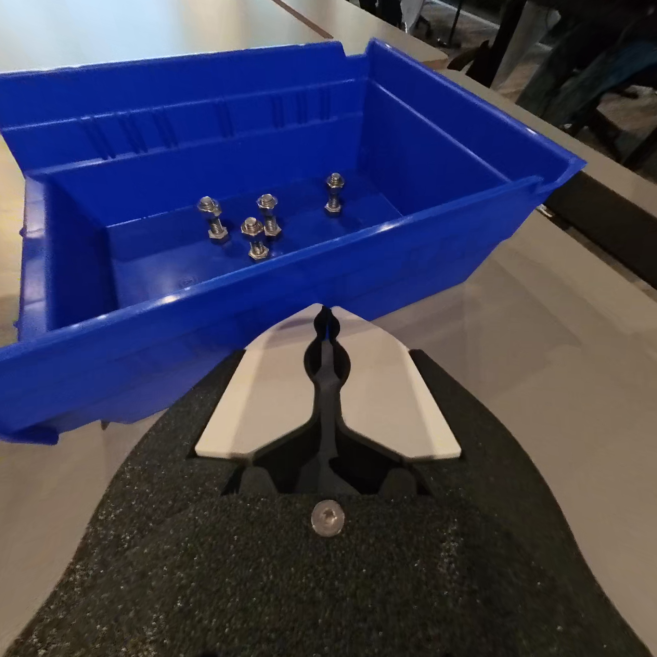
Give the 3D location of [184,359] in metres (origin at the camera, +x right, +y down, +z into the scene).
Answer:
(-0.066, 0.014, 0.126)

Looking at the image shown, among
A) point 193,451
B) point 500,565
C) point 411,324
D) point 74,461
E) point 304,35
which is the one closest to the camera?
point 500,565

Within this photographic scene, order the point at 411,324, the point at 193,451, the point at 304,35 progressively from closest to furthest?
the point at 193,451 < the point at 411,324 < the point at 304,35

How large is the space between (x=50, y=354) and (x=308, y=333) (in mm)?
81

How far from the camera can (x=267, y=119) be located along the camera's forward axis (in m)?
0.24

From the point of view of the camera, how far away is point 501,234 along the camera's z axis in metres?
0.17

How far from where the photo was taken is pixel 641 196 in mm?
315

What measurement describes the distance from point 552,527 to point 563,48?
7.097ft

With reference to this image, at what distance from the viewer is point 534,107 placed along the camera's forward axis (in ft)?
4.73

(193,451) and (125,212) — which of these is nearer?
(193,451)

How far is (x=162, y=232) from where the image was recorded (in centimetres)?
24.3

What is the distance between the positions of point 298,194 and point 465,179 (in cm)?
15.4

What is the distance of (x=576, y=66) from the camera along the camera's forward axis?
1342 mm

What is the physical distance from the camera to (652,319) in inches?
8.83

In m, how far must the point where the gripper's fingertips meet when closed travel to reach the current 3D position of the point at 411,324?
0.09

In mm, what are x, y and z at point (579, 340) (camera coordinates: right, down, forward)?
(191, 9, 210)

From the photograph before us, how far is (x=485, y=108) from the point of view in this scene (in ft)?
0.57

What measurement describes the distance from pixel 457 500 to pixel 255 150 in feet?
0.96

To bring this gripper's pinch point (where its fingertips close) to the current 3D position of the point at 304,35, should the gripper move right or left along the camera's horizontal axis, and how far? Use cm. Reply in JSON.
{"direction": "left", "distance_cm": 4.6}

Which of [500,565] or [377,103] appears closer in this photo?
[500,565]

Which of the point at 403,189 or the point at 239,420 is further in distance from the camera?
the point at 403,189

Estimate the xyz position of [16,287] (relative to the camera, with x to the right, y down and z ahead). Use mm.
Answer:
(-236, -31, 209)

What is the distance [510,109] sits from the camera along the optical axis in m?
0.42

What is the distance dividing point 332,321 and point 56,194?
0.23 metres

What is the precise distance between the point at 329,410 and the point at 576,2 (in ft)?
6.30

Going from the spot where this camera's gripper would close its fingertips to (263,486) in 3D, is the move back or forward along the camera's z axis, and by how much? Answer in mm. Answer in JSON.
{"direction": "back", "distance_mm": 87}

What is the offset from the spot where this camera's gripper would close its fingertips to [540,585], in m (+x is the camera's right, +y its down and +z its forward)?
(0.032, 0.048, -0.102)
